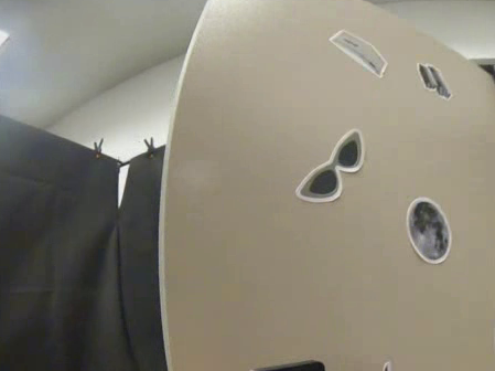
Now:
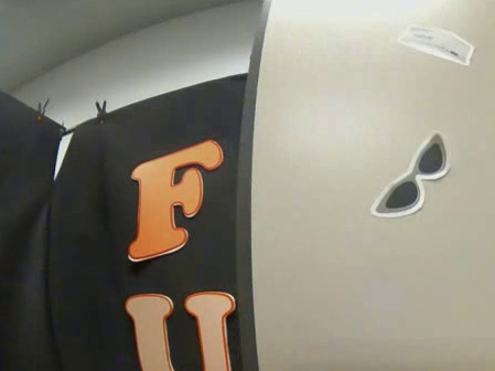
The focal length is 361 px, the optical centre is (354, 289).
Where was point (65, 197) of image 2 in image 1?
[129, 220]
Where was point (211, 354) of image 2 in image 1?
hidden
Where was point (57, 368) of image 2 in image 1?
[128, 356]
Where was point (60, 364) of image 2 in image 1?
[129, 353]
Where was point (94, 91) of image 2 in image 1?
[131, 125]
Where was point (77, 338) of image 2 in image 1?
[145, 332]
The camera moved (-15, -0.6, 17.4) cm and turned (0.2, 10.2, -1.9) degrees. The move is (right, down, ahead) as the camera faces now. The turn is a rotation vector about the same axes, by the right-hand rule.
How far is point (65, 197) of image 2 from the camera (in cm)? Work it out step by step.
In image 1: (129, 220)
Lens distortion: too large to triangulate
Estimated depth ~ 73.5 cm
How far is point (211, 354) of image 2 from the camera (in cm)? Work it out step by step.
In image 1: hidden, so can't triangulate
Estimated depth ~ 70.5 cm
